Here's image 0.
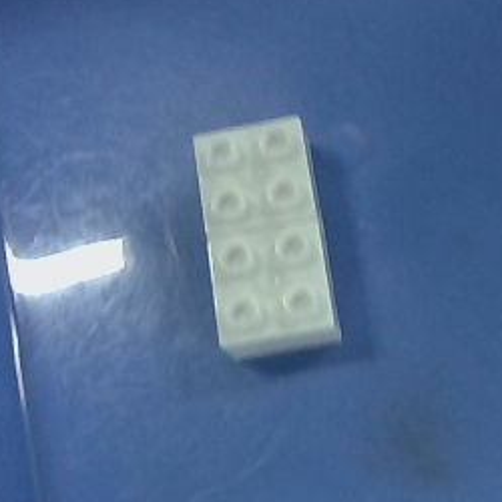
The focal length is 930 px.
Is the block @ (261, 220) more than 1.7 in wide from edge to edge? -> no
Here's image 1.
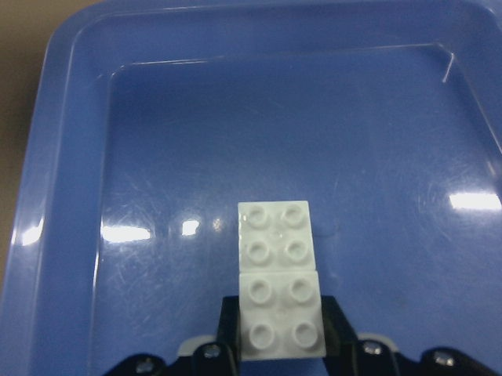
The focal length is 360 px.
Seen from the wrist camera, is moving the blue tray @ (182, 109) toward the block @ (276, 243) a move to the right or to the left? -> right
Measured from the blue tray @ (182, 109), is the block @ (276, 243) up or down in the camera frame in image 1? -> down
